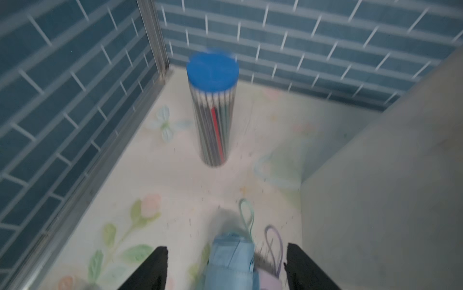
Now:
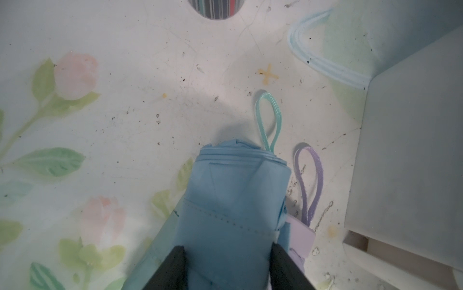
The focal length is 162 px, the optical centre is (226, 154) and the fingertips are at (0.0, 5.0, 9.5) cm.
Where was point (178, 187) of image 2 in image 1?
[202, 260]
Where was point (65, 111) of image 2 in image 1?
[145, 224]
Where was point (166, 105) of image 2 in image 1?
[194, 214]
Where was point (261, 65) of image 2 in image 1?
[240, 185]
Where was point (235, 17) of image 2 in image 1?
[225, 164]
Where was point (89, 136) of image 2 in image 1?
[155, 236]
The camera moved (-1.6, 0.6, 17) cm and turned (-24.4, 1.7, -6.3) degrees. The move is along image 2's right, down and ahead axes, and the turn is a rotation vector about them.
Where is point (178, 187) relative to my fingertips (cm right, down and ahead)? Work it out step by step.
In image 1: (202, 260)
Lens distortion: small
Corrected for the turn = (202, 260) rotated by (24.4, -1.7, 6.3) degrees = (195, 177)
Shift in x = 195 - 178 = 17 px
Pixels from centre = 195 - 226 = -31 px
Depth = (focal length × move right - pixels from centre × move ahead) / shift = (162 × (-1.6) - (-31) × 17) / 17 = (-259.2 - (-527)) / 17 = 267.8 / 17 = 15.8 cm
Right of the camera ≈ -4.6 cm
Down from the camera ≈ 2.9 cm
From the fingertips = (right, down, depth) - fingertips = (-4.6, 2.9, 15.8) - (0.0, 5.0, 9.5) = (-4.6, -2.1, 6.3) cm
If I closed now, would that point be between the fingertips? no
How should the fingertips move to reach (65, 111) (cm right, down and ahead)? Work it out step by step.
In image 1: (145, 224)
Lens distortion: small
Corrected for the turn = (145, 224) rotated by (24.4, -1.7, 6.3) degrees = (142, 143)
Shift in x = 142 - 65 = 77 px
Pixels from centre = 142 - 226 = -84 px
Depth = (focal length × move right - pixels from centre × move ahead) / shift = (162 × (-1.6) - (-84) × 17) / 77 = (-259.2 - (-1428)) / 77 = 1168.8 / 77 = 15.2 cm
Right of the camera ≈ -15.0 cm
Down from the camera ≈ -3.9 cm
From the fingertips = (right, down, depth) - fingertips = (-15.0, -3.9, 15.2) - (0.0, 5.0, 9.5) = (-15.0, -8.9, 5.7) cm
If I closed now, would that point be between the fingertips? no
